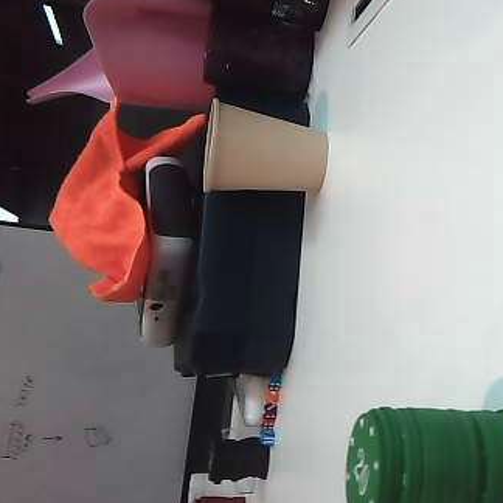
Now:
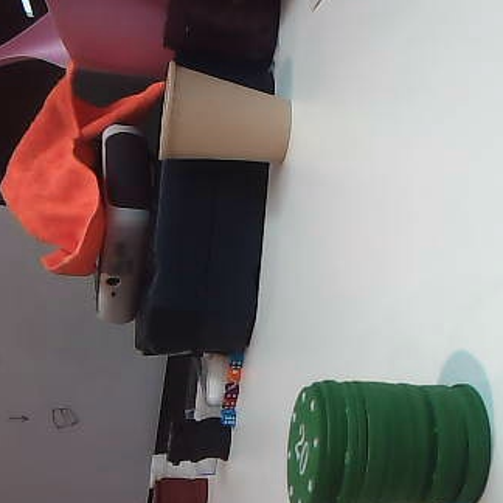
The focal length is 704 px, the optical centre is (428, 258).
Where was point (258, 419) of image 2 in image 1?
[297, 439]
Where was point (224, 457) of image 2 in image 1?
[263, 476]
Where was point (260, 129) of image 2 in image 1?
[298, 161]
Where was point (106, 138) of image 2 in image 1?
[149, 170]
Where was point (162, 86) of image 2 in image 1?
[202, 120]
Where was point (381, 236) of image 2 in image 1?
[421, 267]
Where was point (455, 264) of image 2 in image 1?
[496, 297]
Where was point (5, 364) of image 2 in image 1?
[40, 384]
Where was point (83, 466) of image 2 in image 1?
[115, 485]
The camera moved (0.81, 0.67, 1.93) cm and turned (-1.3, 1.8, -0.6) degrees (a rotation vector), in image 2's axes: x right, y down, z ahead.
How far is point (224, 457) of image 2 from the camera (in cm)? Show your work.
Match in image 1: (263, 476)
Lens distortion: small
With the camera's turn undone = (263, 476) rotated by (1.3, -1.8, 0.6) degrees = (238, 458)
Shift in x = 238 - 224 = 14 px
Pixels from centre = 238 - 428 = -190 px
Depth = (focal length * move right - pixels from centre * move ahead) / shift = (704 * 0.81 - (-190) * 1.93) / 14 = (570.24 - (-366.7)) / 14 = 936.94 / 14 = 66.9 cm
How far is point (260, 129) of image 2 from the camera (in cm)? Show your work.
Match in image 1: (298, 161)
Lens distortion: small
With the camera's turn undone = (298, 161) rotated by (1.3, -1.8, 0.6) degrees = (276, 143)
Shift in x = 276 - 260 = 16 px
Pixels from centre = 276 - 428 = -152 px
Depth = (focal length * move right - pixels from centre * move ahead) / shift = (704 * 0.81 - (-152) * 1.93) / 16 = (570.24 - (-293.36)) / 16 = 863.6 / 16 = 54.0 cm
